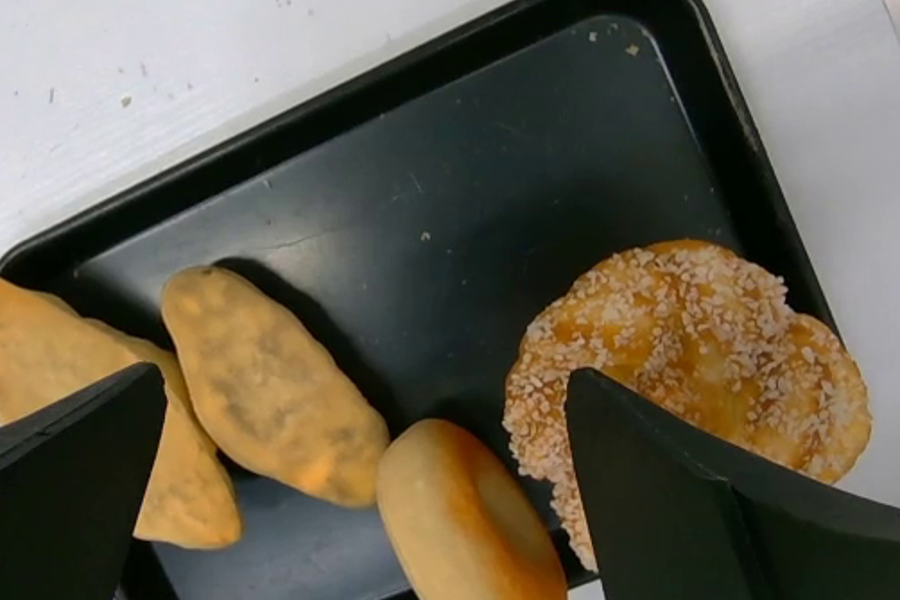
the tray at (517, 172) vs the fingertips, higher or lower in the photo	higher
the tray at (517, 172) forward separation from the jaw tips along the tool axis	6.3 inches
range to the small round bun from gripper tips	5.4 inches
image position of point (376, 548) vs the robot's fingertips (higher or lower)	lower
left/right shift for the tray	right 2.4 inches
